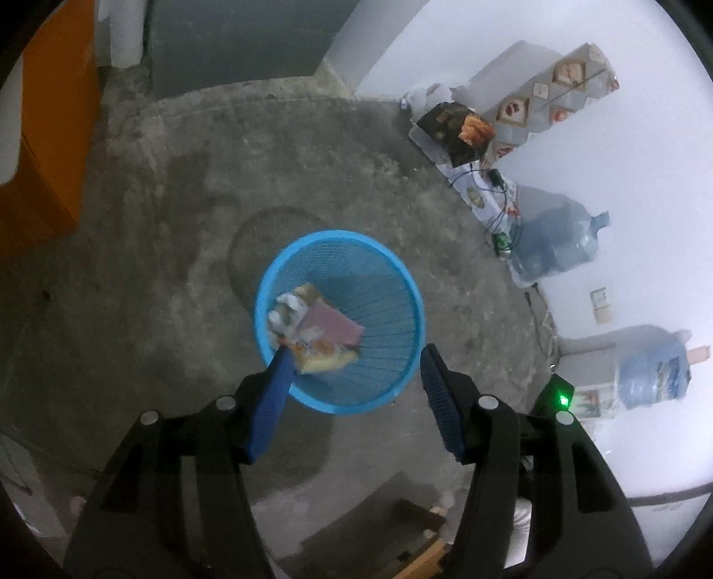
What's the camera depth reading for the point at 401,271? Use centimetres. Tell me briefly. From the viewpoint of this photo, the point at 401,271 is 41.8 centimetres away.
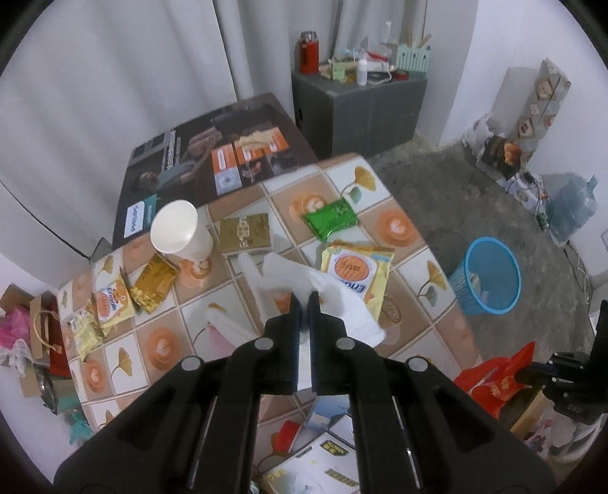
What's the camera depth reading for the point at 276,207? Use centimetres. Tell me briefly. From the viewpoint of this photo, the point at 276,207 is 35.6 centimetres away.
